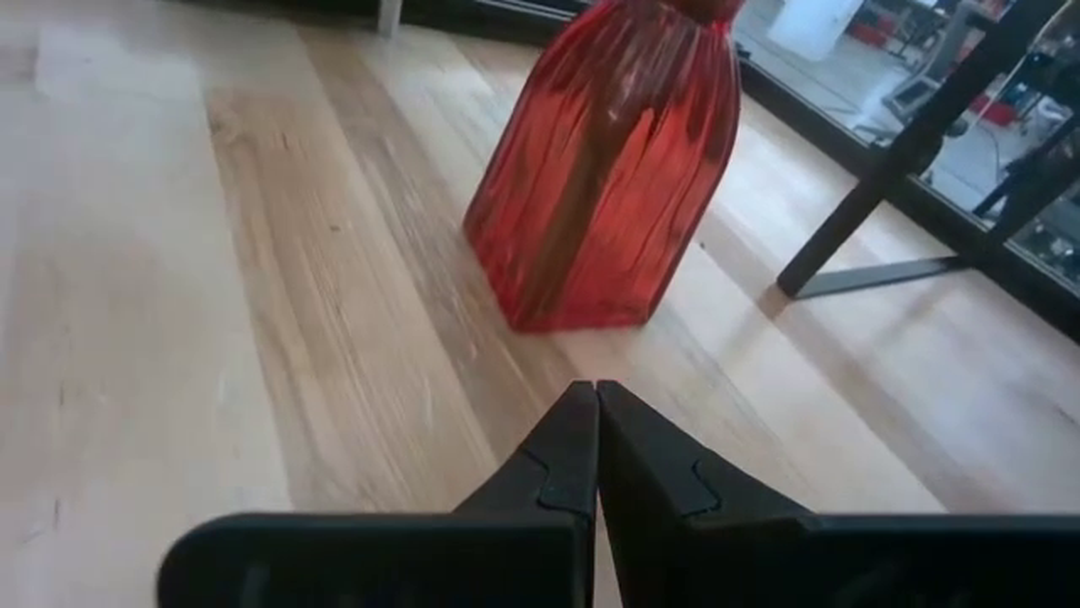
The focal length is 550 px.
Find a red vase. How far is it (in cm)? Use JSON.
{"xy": [610, 161], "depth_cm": 13.8}
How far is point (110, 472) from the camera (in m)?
0.096
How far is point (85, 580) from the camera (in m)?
0.084
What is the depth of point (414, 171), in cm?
19.9
